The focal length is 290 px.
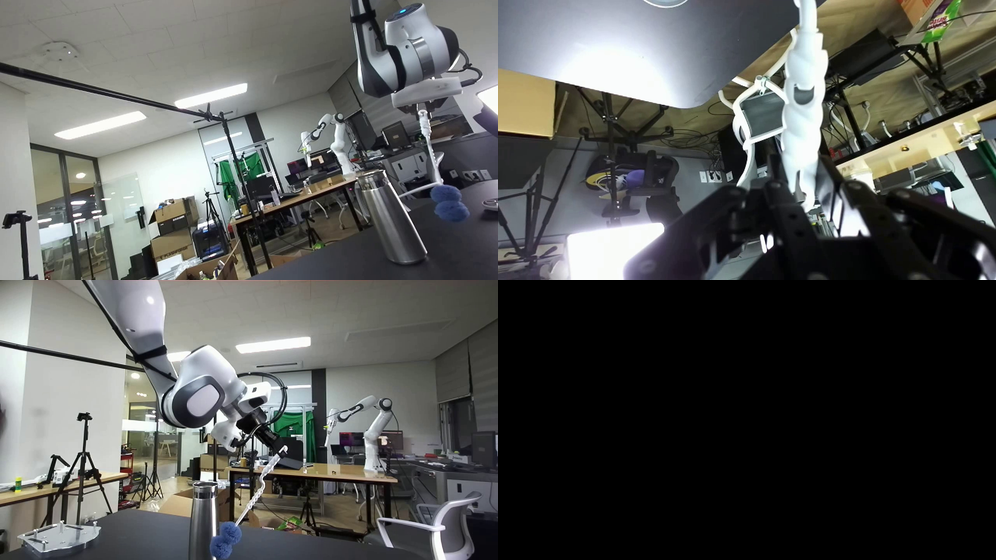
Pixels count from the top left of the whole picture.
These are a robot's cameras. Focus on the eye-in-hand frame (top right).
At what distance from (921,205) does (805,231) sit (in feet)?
0.181

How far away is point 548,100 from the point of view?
1.439 m

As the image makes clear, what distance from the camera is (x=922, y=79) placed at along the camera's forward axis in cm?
250.8

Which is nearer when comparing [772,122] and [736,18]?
[736,18]

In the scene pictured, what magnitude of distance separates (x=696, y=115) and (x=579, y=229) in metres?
1.107

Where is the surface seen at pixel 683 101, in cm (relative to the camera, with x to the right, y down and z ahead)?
(-15.9, -9.9, 69.6)

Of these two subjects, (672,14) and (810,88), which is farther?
(672,14)

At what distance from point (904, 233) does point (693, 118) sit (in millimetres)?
2265

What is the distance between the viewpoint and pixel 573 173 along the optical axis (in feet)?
6.439

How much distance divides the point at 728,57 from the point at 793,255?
1.821 ft

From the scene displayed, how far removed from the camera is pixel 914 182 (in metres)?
3.293

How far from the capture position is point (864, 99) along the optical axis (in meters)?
2.709

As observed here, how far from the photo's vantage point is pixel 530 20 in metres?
0.413

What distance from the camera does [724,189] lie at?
12.0cm

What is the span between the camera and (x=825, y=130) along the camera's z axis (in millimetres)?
2825

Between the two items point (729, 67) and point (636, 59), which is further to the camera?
point (729, 67)

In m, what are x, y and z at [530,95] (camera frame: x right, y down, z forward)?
(-1.060, -0.228, 1.393)
